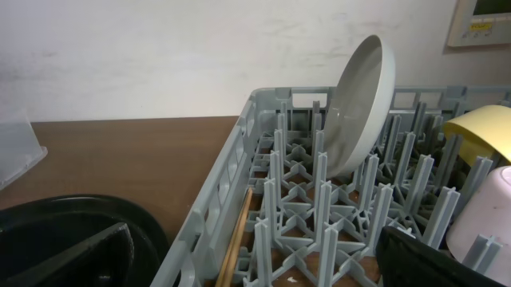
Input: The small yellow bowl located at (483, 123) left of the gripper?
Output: No
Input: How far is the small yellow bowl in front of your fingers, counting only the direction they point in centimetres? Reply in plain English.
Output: Counting only the direction the gripper points, the small yellow bowl is ahead of the jaw tips by 18.9 cm.
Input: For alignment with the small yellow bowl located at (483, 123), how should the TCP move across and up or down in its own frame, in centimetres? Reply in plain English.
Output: The alignment correction needed for the small yellow bowl located at (483, 123) in the end effector's frame is 24.6 cm right and 2.4 cm down.
